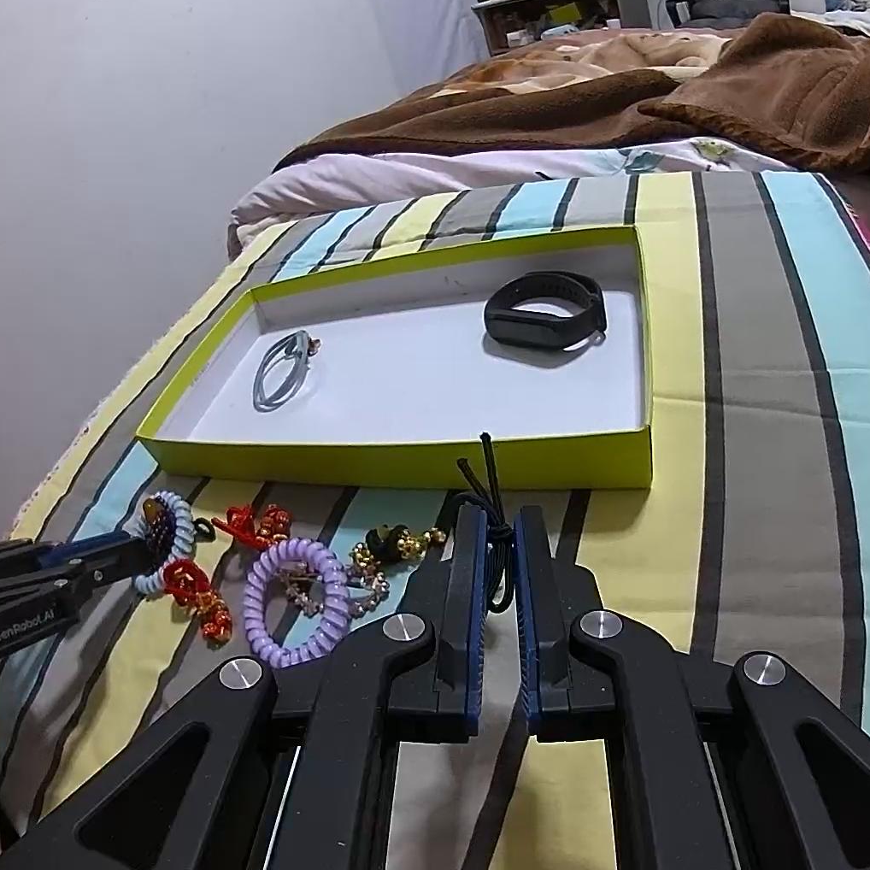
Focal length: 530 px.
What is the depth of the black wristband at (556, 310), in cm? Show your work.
Physical size ≈ 6.1 cm
Edge pixels: (484, 310), (605, 310)
Size in the image = 605 - 484 = 121 px
Distance = focal length · physical size / size in the image = 530 · 6.1 / 121 = 26.7 cm
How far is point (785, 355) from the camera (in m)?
0.217
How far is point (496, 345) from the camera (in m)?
0.276
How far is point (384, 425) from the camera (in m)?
0.253
